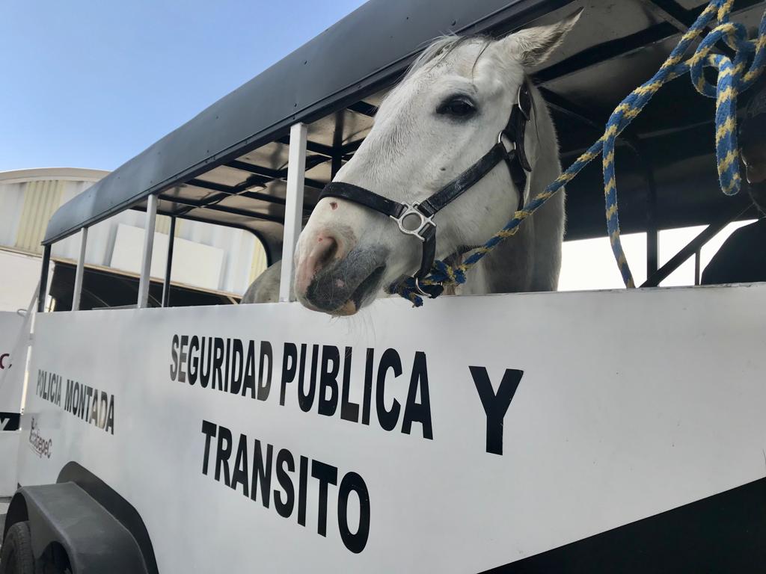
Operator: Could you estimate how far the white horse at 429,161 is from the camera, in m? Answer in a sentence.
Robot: The white horse at 429,161 lies at roughly 1.15 m from the camera.
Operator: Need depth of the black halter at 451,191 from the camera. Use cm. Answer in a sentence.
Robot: The range from the camera to the black halter at 451,191 is 113 cm.
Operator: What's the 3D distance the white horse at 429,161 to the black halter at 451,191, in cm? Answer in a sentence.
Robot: As the crow flies, the white horse at 429,161 to the black halter at 451,191 is 7 cm.
